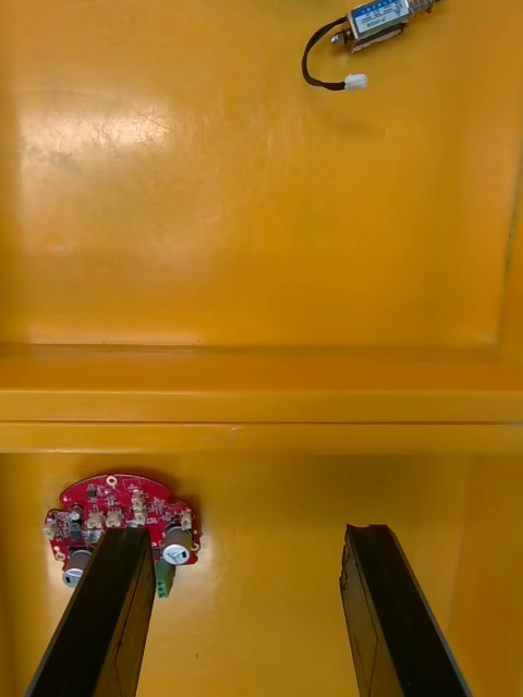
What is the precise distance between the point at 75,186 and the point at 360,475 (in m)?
0.237

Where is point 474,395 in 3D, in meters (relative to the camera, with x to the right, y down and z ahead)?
(0.101, 0.026, 0.193)

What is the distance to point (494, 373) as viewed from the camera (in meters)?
0.217

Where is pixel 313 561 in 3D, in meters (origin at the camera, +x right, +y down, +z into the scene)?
(0.041, 0.147, 0.280)

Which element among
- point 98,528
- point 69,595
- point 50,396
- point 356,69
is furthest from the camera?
point 69,595

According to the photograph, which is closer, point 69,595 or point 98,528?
point 98,528

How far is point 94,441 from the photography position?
0.628 feet

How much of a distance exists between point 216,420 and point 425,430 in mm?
96

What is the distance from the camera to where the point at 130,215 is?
0.233 metres

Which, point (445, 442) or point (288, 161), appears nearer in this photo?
point (445, 442)

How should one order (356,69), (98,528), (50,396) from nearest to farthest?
(50,396)
(356,69)
(98,528)

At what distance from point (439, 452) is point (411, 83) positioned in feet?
0.622

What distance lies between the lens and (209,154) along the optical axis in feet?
0.747

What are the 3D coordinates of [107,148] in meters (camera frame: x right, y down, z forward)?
(-0.076, -0.100, 0.225)

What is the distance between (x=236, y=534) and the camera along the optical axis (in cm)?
27.4

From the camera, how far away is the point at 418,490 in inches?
10.71

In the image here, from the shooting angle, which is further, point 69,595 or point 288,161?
point 69,595

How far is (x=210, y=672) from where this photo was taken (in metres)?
0.298

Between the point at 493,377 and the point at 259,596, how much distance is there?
0.205m

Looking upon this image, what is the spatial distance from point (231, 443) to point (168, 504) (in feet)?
0.296

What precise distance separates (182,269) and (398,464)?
0.584ft

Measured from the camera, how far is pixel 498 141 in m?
0.231

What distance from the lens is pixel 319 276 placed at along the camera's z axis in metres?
0.244
